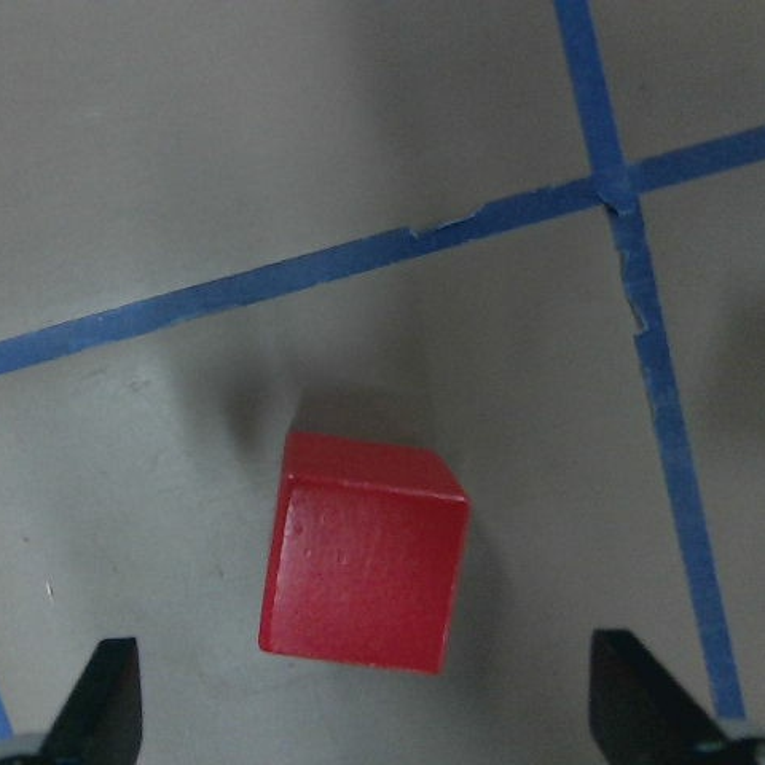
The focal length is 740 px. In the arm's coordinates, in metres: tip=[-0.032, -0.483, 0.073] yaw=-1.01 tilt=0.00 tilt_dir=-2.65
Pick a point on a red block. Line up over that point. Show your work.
Red block: at (370, 529)
Spot straight below the gripper: (351, 597)
Offset right in the image ~ 0.005 m
Offset up in the image ~ 0.018 m
Image right, in the arm's axes = (cos(yaw), sin(yaw)) = (cos(-1.01), sin(-1.01)) = (0.532, -0.847)
Image up, in the arm's axes = (-sin(yaw), cos(yaw)) = (0.847, 0.532)
Move = offset right * image right + offset up * image up = 0.005 * (0.532, -0.847) + 0.018 * (0.847, 0.532) = (0.018, 0.005) m
Target = tip + move = (-0.032, -0.483) + (0.018, 0.005) = (-0.014, -0.478) m
Distance to move = sqrt(0.018**2 + 0.005**2) = 0.019 m
Lined up before the move (within 0.02 m)? 0.019 < 0.02, so yes
